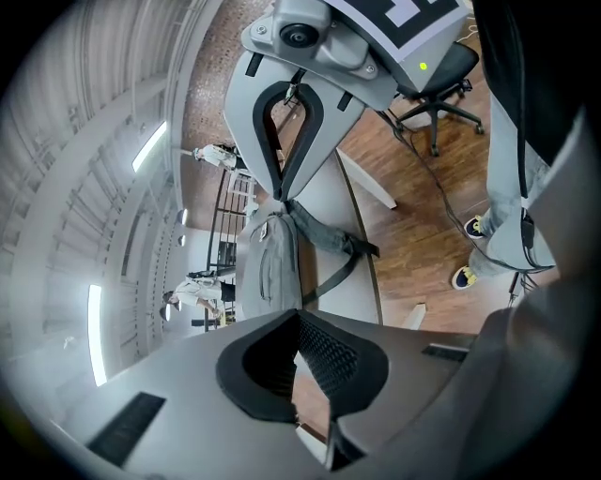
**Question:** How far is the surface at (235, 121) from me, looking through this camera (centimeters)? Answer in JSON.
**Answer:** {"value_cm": 7.8}

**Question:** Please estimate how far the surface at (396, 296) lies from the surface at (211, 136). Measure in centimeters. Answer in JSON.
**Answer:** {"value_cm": 432.1}

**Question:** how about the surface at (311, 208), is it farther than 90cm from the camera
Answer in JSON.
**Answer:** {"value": false}

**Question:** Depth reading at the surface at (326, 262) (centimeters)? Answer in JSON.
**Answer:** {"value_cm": 36.5}

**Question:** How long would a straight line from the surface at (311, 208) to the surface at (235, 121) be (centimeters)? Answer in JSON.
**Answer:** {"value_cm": 38.7}

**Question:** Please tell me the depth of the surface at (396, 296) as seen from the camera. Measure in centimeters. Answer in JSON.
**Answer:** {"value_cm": 76.8}

